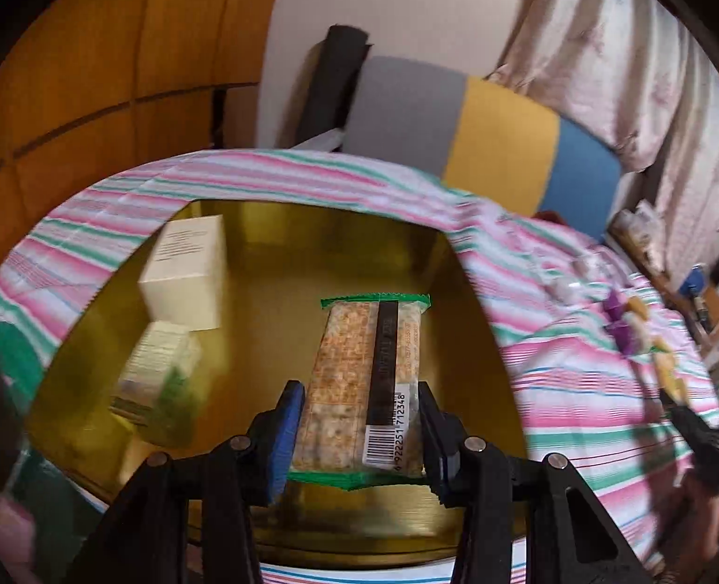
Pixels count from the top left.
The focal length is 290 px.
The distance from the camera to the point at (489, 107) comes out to 783 mm.
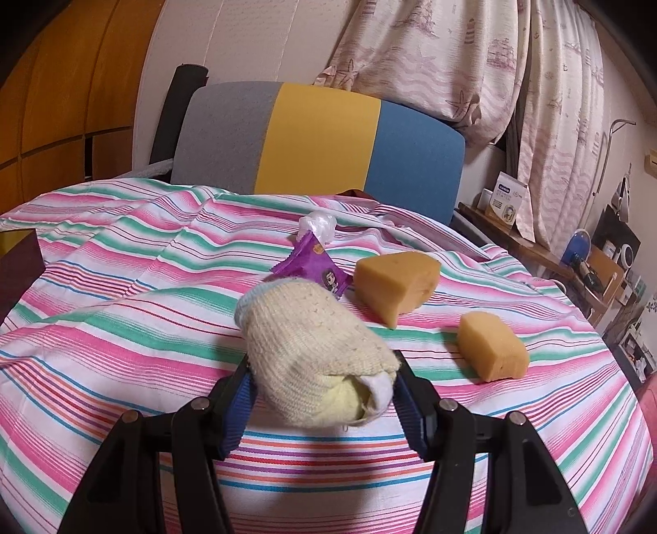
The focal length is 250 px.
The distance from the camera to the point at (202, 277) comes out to 218 mm.
